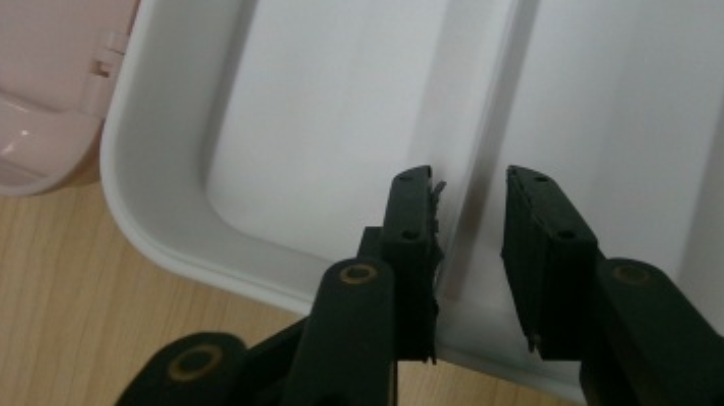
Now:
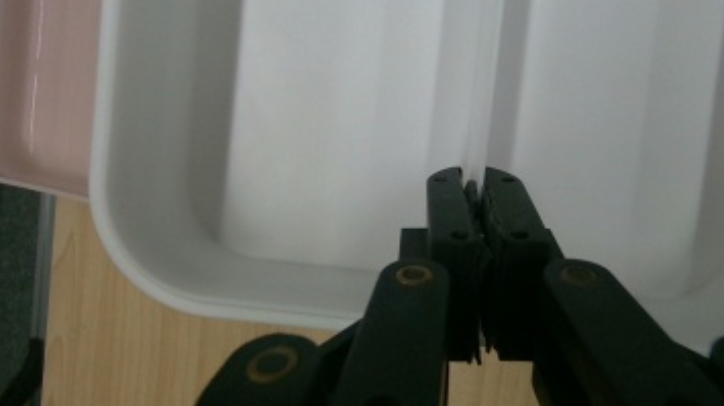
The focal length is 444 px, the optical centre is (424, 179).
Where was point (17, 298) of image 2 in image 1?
out of view
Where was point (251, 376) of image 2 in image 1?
on the gripper
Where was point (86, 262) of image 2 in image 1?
out of view
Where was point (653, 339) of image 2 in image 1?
on the gripper
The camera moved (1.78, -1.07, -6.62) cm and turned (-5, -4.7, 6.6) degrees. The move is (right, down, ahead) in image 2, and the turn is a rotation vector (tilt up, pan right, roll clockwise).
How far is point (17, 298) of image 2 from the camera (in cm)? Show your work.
Match in image 1: out of view, so can't triangulate
Depth by eye ≈ 110.8 cm
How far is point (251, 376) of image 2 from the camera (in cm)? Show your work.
Match in image 1: it moves with the camera, so can't triangulate
Depth by eye ≈ 5.2 cm
